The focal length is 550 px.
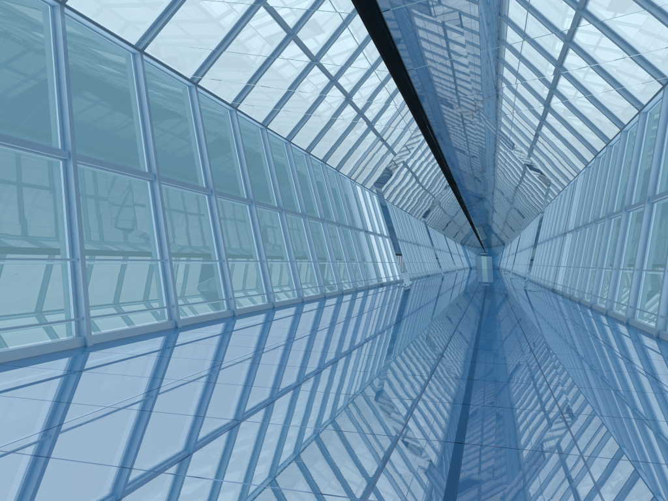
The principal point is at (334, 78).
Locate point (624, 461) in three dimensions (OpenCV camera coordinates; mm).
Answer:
(1560, 2057, 2965)

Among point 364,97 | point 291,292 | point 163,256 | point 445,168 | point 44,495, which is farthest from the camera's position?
point 291,292

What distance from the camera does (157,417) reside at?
358 centimetres

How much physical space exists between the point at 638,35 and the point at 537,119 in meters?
4.23

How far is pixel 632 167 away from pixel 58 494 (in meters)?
13.0

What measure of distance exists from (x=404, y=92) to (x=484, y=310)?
617 cm

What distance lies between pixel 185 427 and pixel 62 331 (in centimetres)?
4386

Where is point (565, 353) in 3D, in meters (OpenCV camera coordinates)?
(2.74, 3.25, 6.51)

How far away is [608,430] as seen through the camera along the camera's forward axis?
11.5ft

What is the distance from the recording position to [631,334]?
8450 millimetres

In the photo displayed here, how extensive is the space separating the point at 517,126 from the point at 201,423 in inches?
401

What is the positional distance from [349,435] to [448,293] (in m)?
16.4

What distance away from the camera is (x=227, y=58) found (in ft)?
29.7

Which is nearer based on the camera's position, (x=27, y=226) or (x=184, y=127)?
(x=184, y=127)

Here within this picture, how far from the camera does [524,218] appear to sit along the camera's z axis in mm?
41265

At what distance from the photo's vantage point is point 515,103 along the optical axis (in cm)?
1044

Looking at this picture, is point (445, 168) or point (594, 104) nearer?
point (594, 104)

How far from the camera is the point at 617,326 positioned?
31.5ft

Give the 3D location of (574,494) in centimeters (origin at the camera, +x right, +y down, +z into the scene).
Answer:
(110, 190, 253)

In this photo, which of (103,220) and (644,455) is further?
(103,220)

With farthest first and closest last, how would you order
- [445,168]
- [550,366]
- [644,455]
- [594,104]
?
[445,168] > [594,104] > [550,366] > [644,455]

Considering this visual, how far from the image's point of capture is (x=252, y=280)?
30467 mm

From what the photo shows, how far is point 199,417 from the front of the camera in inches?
142
